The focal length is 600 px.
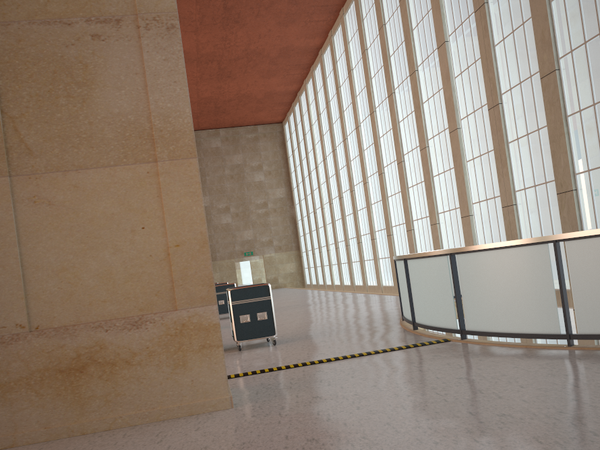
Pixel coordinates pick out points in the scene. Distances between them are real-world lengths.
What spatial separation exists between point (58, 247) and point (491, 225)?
57.8 ft

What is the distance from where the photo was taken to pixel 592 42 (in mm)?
15887

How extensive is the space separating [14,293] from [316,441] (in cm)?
453

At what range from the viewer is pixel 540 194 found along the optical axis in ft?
62.1

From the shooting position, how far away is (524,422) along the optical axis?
569cm

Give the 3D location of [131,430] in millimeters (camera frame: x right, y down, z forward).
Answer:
(-2200, 2678, 7676)

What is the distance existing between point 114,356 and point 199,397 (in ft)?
4.18

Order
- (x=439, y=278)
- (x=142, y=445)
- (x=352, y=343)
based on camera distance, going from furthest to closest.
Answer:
(x=352, y=343)
(x=439, y=278)
(x=142, y=445)

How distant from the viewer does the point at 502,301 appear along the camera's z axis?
10.1m

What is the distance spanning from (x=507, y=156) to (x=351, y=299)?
10.8 m

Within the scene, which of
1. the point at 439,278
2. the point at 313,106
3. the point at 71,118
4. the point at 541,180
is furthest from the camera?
the point at 313,106

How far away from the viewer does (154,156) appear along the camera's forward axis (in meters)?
8.37

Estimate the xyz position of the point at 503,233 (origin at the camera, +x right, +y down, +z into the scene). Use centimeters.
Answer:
(736, 32, 2147)

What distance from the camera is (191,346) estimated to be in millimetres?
8180

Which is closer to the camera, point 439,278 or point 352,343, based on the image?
point 439,278

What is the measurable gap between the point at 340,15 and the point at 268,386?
3294 cm

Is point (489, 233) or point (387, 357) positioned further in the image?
point (489, 233)

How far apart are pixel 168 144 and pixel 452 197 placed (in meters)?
18.9

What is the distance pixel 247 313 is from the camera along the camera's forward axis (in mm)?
14442

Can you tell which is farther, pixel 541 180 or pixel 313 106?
pixel 313 106

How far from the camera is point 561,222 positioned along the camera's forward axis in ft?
58.3

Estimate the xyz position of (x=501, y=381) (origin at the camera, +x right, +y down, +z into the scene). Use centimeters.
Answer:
(259, 201, 750)

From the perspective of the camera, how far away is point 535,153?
1897 centimetres
